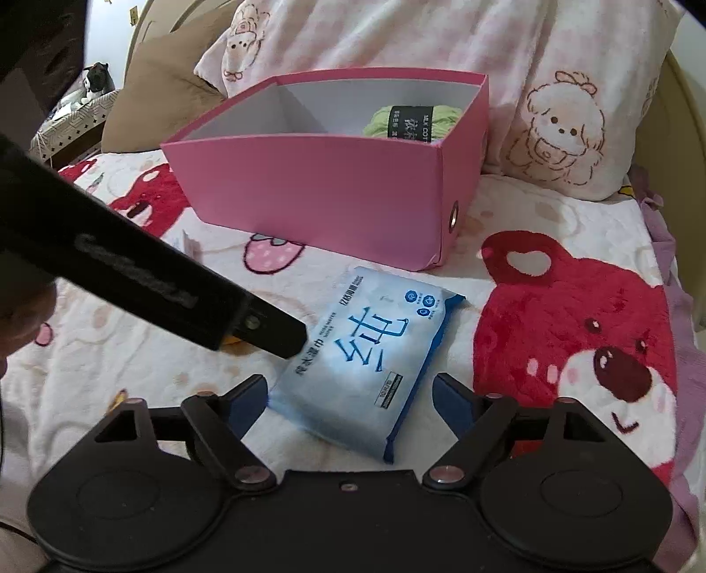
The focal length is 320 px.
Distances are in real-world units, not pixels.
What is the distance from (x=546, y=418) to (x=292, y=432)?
0.461 ft

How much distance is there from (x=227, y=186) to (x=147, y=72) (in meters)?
0.626

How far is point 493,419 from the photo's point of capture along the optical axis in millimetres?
79

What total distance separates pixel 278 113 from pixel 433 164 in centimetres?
33.2

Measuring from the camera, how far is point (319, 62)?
357 mm

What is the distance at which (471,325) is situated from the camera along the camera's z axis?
20.6 centimetres

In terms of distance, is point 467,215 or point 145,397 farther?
point 467,215

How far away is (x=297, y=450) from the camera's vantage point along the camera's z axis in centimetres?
16.9

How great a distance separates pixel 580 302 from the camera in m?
0.199

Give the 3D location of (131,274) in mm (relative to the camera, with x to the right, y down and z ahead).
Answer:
(-50, -8, 63)

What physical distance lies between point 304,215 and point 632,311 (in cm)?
27.5

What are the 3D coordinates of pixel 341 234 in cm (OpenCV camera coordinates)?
(-0.7, -5.7, 25.4)

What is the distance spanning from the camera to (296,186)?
23.5 cm

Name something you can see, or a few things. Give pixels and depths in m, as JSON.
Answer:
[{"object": "pack", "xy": [366, 353], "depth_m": 0.192}, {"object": "pink patterned pillow", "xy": [552, 88], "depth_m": 0.239}, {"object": "brown pillow", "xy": [159, 84], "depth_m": 0.492}]

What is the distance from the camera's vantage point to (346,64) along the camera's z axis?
1.126 feet

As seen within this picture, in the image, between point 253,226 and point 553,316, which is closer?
point 553,316

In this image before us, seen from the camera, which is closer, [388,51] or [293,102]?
[388,51]

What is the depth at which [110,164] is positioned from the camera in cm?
57.2
